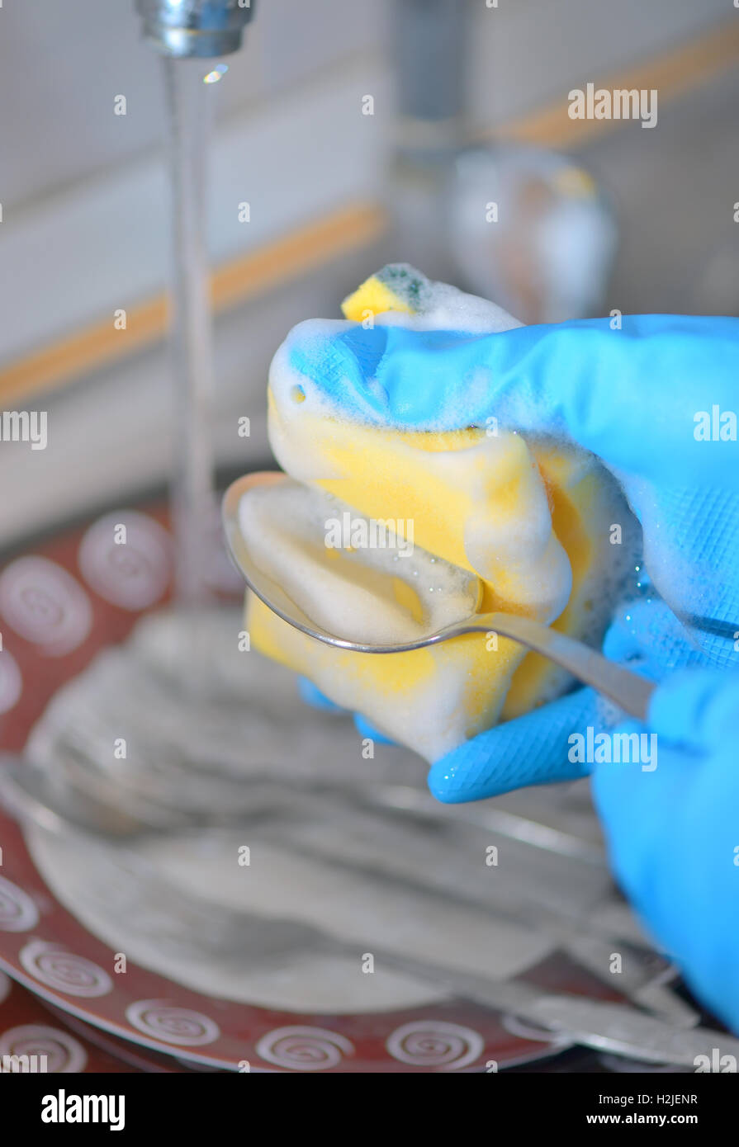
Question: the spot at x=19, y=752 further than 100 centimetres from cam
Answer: Nope.

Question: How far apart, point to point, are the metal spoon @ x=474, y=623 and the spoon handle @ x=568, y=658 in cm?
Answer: About 2.6 centimetres.

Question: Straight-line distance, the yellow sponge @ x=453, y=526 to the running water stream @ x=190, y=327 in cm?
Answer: About 15.5 centimetres.

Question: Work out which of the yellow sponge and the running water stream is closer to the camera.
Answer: The yellow sponge.

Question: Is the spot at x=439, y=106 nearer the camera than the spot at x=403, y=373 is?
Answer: Nope.

